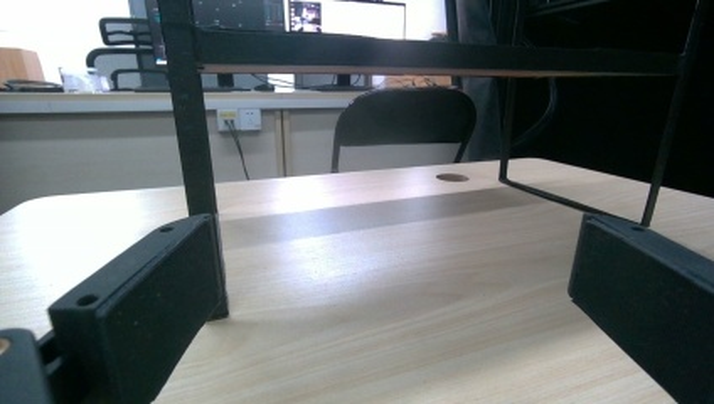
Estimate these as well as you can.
**is point (207, 359) closer than 10 cm to the camera**
No.

**Point (495, 265) is how far from the camera? Tell me briefly.**
Point (495, 265) appears at a camera distance of 33.3 cm.

**How far away from the viewer does point (570, 377) sit? Tell me briefly.**
The camera sees point (570, 377) at a depth of 20.4 cm.

**At what distance from the camera does point (88, 150) appear? Tell me briefly.**
Point (88, 150) has a depth from the camera of 132.7 cm.

**What distance is point (147, 226) from the camera at? Answer in a sentence.**
Seen from the camera, point (147, 226) lies at a depth of 42.7 cm.

**what is distance of point (559, 19) to the camera
Tell me briefly.**
The photo places point (559, 19) at a depth of 133.1 cm.

